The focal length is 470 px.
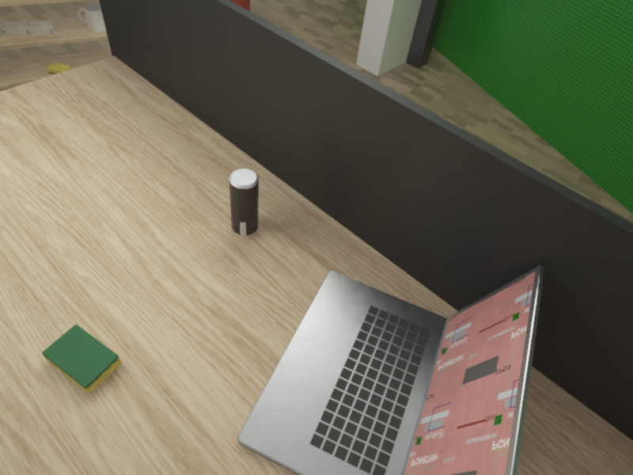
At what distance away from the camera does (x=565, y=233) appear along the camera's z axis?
0.63 m

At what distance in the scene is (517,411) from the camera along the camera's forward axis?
1.714 ft

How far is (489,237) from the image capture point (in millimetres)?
722

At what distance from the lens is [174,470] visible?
635 mm

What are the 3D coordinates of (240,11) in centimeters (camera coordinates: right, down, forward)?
(-14.2, -42.0, 86.8)

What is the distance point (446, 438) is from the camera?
0.61 m

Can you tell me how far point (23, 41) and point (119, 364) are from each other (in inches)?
77.59

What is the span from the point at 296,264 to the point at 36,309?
1.463ft

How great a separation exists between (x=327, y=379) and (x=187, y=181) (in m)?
0.54

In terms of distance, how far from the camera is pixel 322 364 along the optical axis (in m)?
0.75

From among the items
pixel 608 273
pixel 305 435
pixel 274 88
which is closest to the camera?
pixel 608 273

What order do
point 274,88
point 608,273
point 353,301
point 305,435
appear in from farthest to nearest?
1. point 274,88
2. point 353,301
3. point 305,435
4. point 608,273

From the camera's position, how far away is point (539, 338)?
755 mm

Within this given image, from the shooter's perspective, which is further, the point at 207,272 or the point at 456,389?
the point at 207,272

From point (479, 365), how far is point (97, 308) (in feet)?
2.01

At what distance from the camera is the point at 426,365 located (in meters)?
0.77

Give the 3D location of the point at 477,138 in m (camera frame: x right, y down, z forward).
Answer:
(0.231, -0.141, 0.670)

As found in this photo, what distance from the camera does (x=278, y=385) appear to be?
71.6 centimetres

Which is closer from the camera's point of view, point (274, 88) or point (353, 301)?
point (353, 301)

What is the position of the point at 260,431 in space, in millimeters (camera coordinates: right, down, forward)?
(-80, 278, 668)

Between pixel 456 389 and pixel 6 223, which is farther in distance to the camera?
pixel 6 223

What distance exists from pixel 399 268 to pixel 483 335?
255 millimetres

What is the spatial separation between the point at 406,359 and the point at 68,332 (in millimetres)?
537
